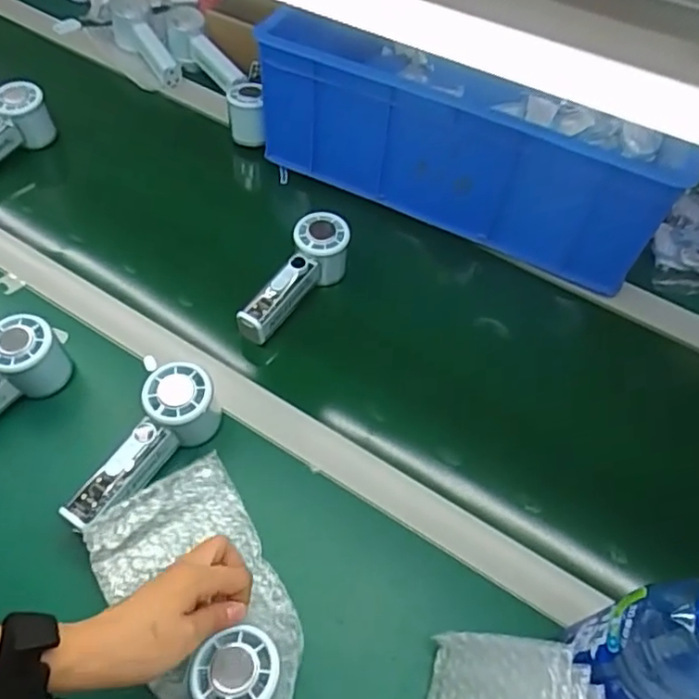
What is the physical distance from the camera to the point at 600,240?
0.643 metres

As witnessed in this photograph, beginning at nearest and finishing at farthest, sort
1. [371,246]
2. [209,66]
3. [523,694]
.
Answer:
[523,694]
[371,246]
[209,66]

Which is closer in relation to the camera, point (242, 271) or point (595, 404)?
point (595, 404)

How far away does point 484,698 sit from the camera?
39.5cm

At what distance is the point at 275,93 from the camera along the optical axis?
71.4cm

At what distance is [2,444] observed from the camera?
1.927 feet

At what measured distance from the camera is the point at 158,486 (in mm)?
506

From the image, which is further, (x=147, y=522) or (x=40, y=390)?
(x=40, y=390)

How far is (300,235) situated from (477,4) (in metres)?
0.446

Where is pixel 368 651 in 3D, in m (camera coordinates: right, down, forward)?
(0.015, 0.234, 0.479)

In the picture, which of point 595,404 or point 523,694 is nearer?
point 523,694

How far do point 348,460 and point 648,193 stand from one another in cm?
43.9

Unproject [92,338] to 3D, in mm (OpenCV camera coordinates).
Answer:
(-263, -11, 633)

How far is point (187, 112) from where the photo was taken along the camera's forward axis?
88.1cm

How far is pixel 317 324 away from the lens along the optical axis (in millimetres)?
672

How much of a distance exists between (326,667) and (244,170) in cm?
62.5

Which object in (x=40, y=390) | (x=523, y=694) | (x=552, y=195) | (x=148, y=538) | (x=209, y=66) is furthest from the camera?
(x=209, y=66)

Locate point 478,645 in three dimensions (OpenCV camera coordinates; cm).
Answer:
(8.8, 20.1, 41.9)

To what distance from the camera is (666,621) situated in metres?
0.344

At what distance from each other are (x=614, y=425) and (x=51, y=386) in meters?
0.580

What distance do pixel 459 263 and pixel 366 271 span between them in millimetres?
109

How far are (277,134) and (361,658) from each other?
584 mm

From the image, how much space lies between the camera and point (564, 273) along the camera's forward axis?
683mm
